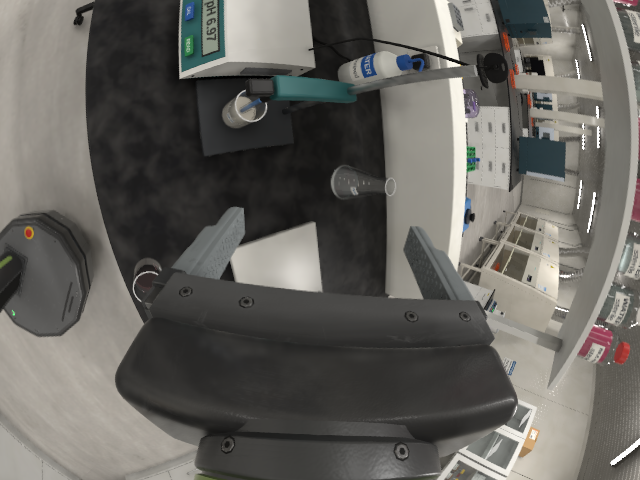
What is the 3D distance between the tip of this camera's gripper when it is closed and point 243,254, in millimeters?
319

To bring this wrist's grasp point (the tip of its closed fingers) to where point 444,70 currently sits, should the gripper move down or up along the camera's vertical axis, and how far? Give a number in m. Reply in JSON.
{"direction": "up", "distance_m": 0.165}

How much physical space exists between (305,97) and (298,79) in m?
0.024

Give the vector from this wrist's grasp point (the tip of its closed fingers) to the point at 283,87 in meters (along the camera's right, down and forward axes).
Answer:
(-0.045, -0.164, 0.077)

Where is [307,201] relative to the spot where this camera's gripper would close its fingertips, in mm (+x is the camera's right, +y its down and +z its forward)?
(-31, -75, 364)

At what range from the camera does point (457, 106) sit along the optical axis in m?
0.472

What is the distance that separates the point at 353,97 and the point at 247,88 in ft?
0.504

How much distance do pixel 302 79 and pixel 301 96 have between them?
2.2 cm

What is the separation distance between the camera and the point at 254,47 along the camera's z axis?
288mm

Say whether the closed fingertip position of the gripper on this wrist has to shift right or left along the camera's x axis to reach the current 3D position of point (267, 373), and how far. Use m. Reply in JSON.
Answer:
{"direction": "left", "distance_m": 0.016}

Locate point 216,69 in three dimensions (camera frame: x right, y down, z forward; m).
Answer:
(-0.156, -0.258, 0.292)

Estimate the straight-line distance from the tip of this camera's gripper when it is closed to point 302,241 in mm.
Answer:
365

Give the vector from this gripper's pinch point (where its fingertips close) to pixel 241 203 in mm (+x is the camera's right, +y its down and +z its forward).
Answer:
(-147, -59, 271)

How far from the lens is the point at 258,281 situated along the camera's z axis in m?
0.479

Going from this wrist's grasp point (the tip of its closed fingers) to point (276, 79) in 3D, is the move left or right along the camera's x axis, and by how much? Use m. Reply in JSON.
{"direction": "left", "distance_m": 0.053}

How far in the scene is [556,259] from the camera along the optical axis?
3415 mm

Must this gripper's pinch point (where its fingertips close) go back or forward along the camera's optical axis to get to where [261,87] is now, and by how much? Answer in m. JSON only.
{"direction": "forward", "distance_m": 0.066}

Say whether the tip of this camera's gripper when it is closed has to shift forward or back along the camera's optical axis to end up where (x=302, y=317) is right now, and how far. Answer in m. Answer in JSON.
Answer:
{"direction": "back", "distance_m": 0.096}

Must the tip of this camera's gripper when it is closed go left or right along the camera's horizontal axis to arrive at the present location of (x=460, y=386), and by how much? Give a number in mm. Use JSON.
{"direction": "right", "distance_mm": 31}

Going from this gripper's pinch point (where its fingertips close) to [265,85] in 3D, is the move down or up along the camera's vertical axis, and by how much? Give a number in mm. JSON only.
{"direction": "up", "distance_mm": 162}
